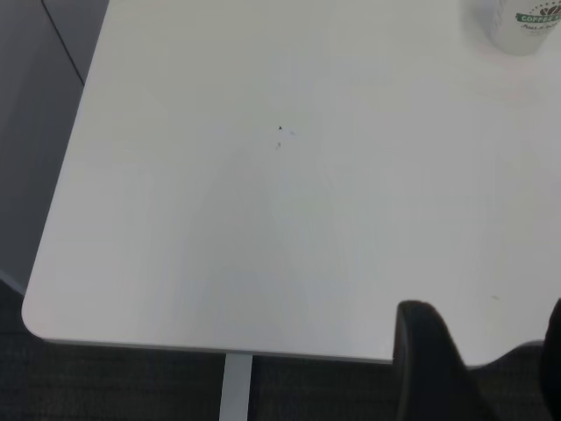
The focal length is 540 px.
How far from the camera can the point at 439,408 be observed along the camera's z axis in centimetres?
8.2

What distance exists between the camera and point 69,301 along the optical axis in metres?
0.483

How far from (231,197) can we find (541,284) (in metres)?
0.295

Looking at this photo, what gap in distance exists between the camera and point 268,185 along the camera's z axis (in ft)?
1.746

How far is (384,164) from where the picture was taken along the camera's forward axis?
54.0cm

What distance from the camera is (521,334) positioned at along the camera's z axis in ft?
1.520

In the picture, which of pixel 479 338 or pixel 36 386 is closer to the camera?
pixel 479 338

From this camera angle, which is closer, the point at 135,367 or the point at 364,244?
the point at 364,244

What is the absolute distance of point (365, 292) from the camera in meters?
0.482

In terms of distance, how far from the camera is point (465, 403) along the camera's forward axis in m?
0.084

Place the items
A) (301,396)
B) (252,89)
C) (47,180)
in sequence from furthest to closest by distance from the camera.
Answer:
1. (301,396)
2. (47,180)
3. (252,89)

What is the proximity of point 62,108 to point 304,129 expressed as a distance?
0.647 metres

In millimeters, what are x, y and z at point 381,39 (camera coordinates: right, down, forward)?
(108, -202, 614)

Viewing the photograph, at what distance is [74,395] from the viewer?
118.4 cm

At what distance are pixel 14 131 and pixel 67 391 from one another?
611 mm

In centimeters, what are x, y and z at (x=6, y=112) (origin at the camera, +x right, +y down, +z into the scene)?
(-43.8, -16.3, 84.9)

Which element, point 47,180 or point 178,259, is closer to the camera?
point 178,259

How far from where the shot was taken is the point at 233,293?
0.484m

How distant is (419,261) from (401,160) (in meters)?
0.110

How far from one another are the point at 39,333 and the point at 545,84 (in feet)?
1.838

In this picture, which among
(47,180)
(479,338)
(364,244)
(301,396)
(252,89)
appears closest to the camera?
(479,338)

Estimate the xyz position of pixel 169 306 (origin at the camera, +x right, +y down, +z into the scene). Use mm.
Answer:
(-104, 80, 479)

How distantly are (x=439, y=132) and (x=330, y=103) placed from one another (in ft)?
0.387
